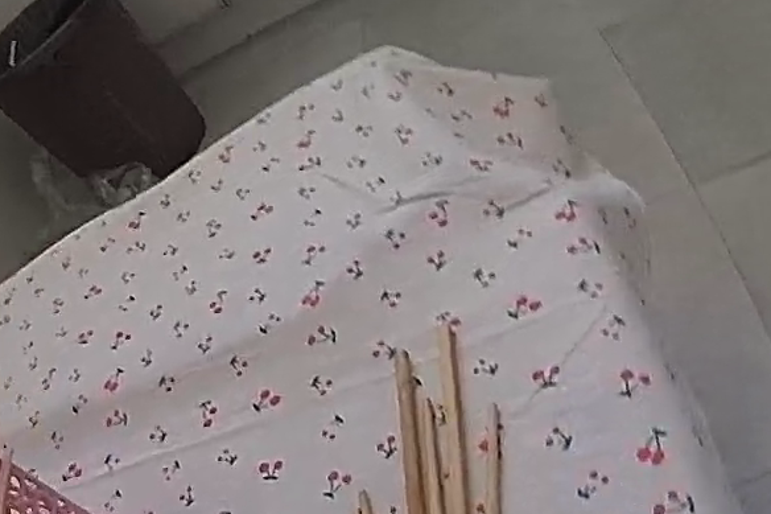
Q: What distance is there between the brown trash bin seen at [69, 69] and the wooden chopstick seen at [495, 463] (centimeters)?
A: My estimate is 86.8 centimeters.
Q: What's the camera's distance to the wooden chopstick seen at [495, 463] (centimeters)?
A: It's 35.5 centimeters away.
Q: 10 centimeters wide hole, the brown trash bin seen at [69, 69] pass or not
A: no
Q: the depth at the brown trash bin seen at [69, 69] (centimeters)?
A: 100.7 centimeters.
